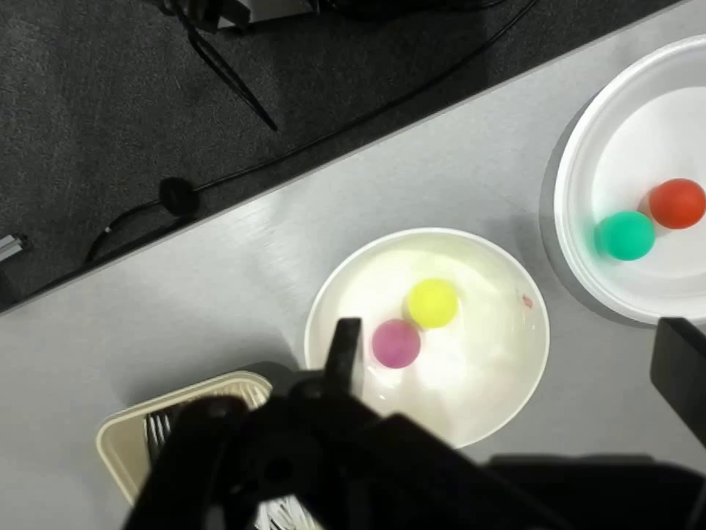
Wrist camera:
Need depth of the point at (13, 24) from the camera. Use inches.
46.0 inches
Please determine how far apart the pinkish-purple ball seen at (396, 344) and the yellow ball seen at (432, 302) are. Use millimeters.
47 millimeters
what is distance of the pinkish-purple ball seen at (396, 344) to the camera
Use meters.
0.427 meters
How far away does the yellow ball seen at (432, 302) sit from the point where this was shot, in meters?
0.408 meters
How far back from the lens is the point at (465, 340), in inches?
17.5 inches
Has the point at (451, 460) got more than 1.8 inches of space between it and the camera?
yep
